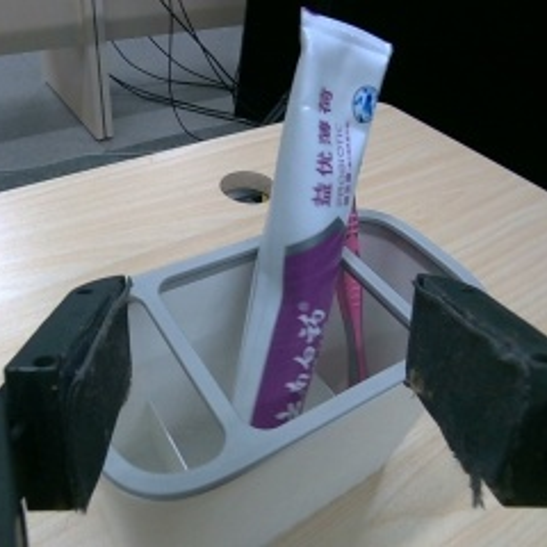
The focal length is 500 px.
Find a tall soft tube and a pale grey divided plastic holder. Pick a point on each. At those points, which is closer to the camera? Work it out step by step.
Tall soft tube: at (345, 55), depth ≈ 15.7 cm
Pale grey divided plastic holder: at (219, 482), depth ≈ 12.4 cm
Comparison: 12.4 < 15.7
Answer: pale grey divided plastic holder
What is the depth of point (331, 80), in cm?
15.9
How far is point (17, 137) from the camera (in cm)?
167.0
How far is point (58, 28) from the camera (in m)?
1.404
